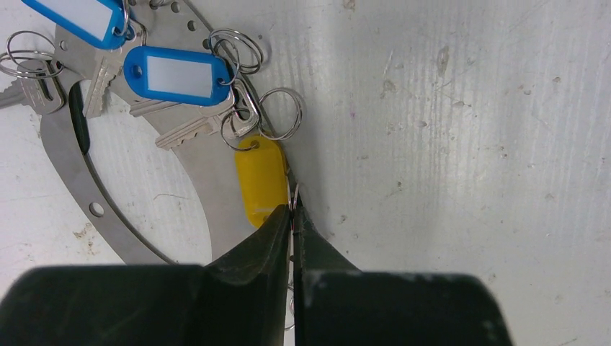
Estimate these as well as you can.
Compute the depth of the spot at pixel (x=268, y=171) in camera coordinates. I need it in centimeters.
It's about 14.5 centimeters away.
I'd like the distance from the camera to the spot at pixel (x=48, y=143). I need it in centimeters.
The depth is 16.3 centimeters.
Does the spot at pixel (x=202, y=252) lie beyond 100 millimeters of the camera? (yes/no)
yes
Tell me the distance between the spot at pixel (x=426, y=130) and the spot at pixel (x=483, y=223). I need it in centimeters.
Straight line: 5.4 centimeters.
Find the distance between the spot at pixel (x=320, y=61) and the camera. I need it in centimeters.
Somewhere near 13.3 centimeters.
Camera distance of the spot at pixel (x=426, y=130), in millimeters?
About 137 millimeters.
